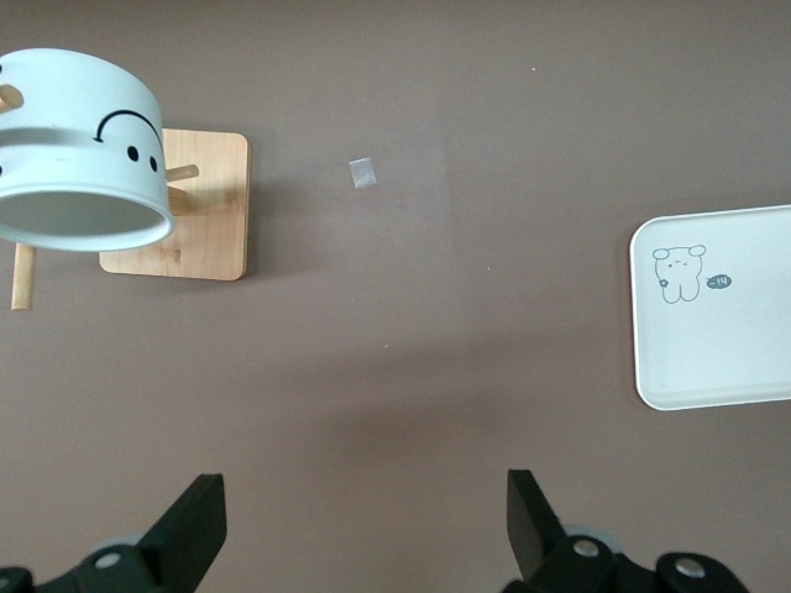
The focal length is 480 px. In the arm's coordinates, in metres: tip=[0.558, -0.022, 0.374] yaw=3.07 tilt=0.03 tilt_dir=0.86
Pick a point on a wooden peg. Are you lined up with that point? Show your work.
Wooden peg: at (26, 253)
Spot straight below the gripper: (396, 319)
Offset right in the image ≈ -0.228 m
Offset up in the image ≈ 0.081 m
Image right, in the arm's axes = (cos(yaw), sin(yaw)) = (cos(3.07), sin(3.07)) = (-0.997, 0.072)
Image up, in the arm's axes = (-sin(yaw), cos(yaw)) = (-0.072, -0.997)
Move = offset right × image right + offset up × image up = -0.228 × (-0.997, 0.072) + 0.081 × (-0.072, -0.997) = (0.221, -0.097) m
Goal = tip + move = (0.558, -0.022) + (0.221, -0.097) = (0.779, -0.119) m
Length of the move = √(0.221² + (-0.097)²) = 0.241 m
Lined up (within 0.02 m)? 0.241 ≥ 0.02, so no
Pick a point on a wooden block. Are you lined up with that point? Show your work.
Wooden block: at (207, 243)
Spot straight below the gripper: (396, 319)
Offset right in the image ≈ -0.206 m
Offset up in the image ≈ 0.089 m
Image right, in the arm's axes = (cos(yaw), sin(yaw)) = (cos(3.07), sin(3.07)) = (-0.997, 0.072)
Image up, in the arm's axes = (-sin(yaw), cos(yaw)) = (-0.072, -0.997)
Move = offset right × image right + offset up × image up = -0.206 × (-0.997, 0.072) + 0.089 × (-0.072, -0.997) = (0.199, -0.104) m
Goal = tip + move = (0.558, -0.022) + (0.199, -0.104) = (0.757, -0.126) m
Length of the move = √(0.199² + (-0.104)²) = 0.225 m
Lined up (within 0.02 m)? 0.225 ≥ 0.02, so no
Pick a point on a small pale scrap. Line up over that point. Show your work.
Small pale scrap: at (361, 167)
Spot straight below the gripper: (396, 319)
Offset right in the image ≈ -0.035 m
Offset up in the image ≈ 0.169 m
Image right, in the arm's axes = (cos(yaw), sin(yaw)) = (cos(3.07), sin(3.07)) = (-0.997, 0.072)
Image up, in the arm's axes = (-sin(yaw), cos(yaw)) = (-0.072, -0.997)
Move = offset right × image right + offset up × image up = -0.035 × (-0.997, 0.072) + 0.169 × (-0.072, -0.997) = (0.023, -0.171) m
Goal = tip + move = (0.558, -0.022) + (0.023, -0.171) = (0.581, -0.193) m
Length of the move = √(0.023² + (-0.171)²) = 0.173 m
Lined up already (within 0.02 m)? 0.173 ≥ 0.02, so no
